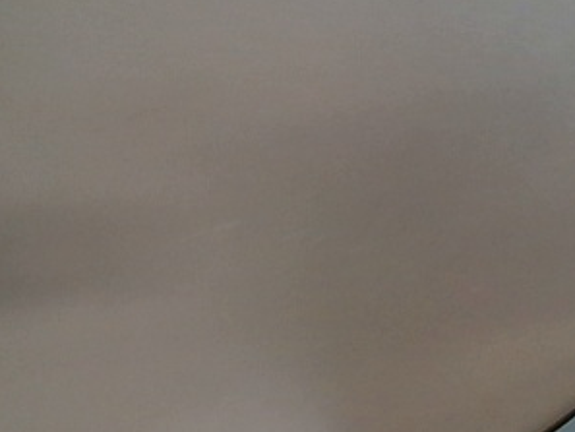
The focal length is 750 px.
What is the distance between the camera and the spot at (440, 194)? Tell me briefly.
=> It's 34.8 cm away.
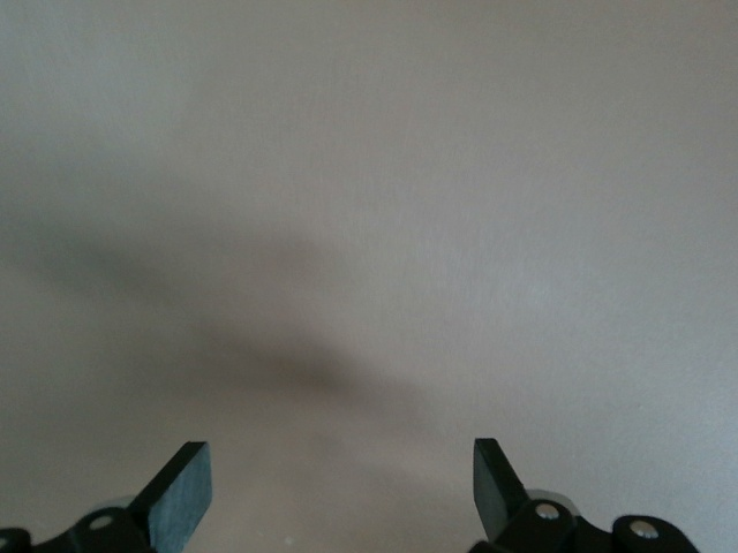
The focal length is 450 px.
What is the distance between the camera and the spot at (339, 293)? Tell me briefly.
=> It's 22.2 cm away.
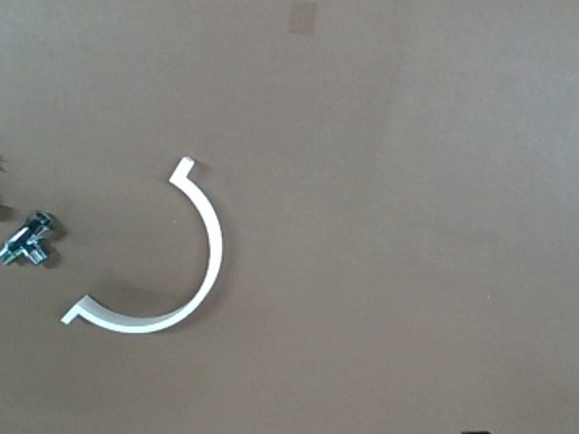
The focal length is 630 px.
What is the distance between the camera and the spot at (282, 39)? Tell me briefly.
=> It's 58.0 cm away.
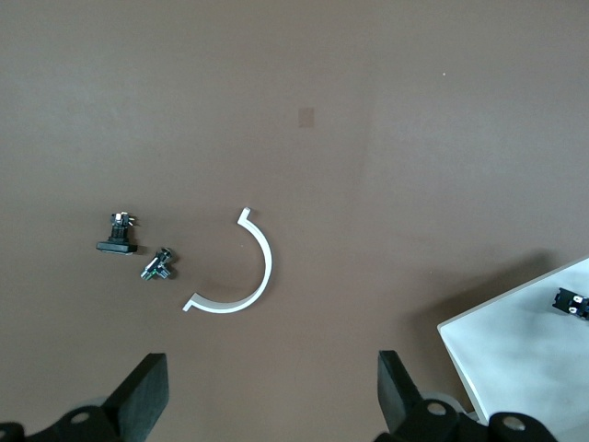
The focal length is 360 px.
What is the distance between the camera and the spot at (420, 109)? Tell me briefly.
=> It's 53.7 cm away.
